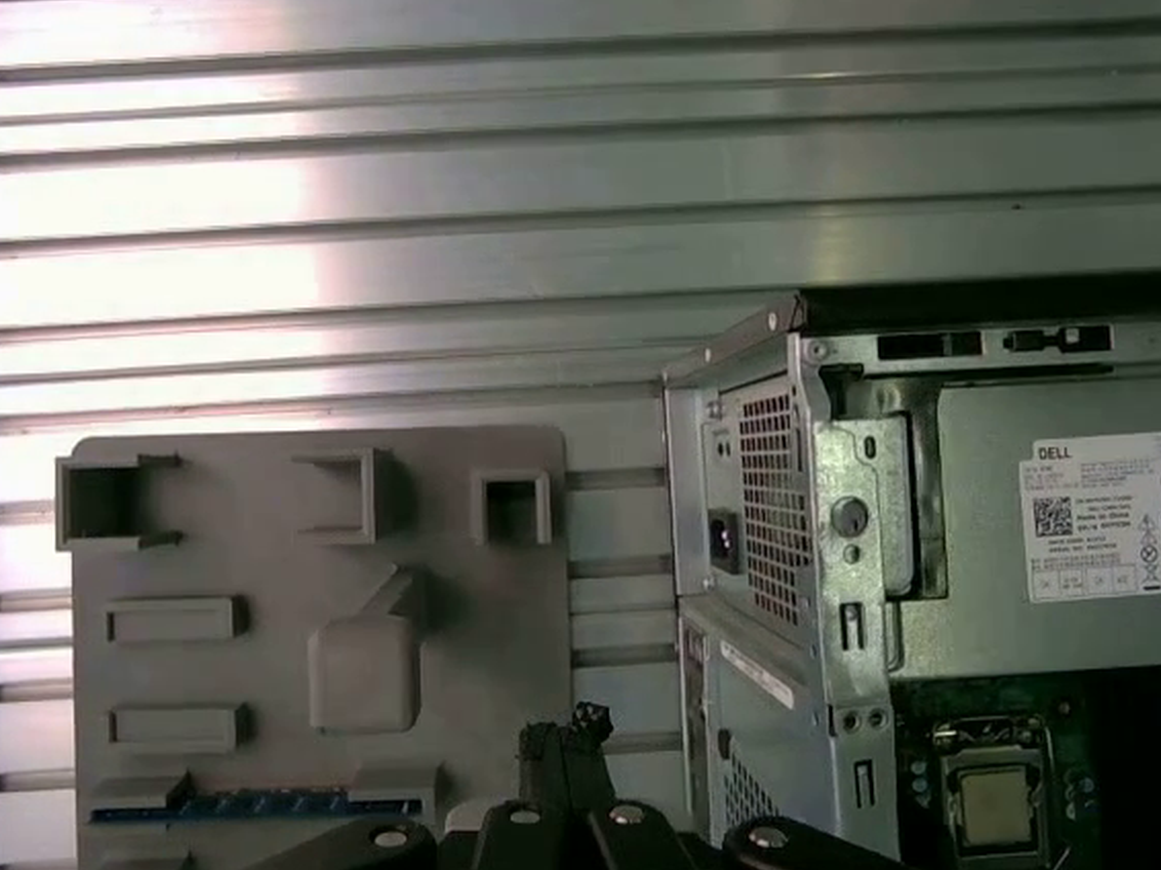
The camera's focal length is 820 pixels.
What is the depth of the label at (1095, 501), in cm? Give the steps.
Real size ≈ 4.2 cm
Endpoints: (1091, 437), (1103, 596)
Apparent size = √((1103 - 1091)² + (596 - 437)²) = 159 px
Distance = focal length · real size / apparent size = 820 · 4.2 / 159 = 21.7 cm
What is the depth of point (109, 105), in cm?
37.0
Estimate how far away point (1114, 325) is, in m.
0.203
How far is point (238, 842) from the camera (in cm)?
35.2
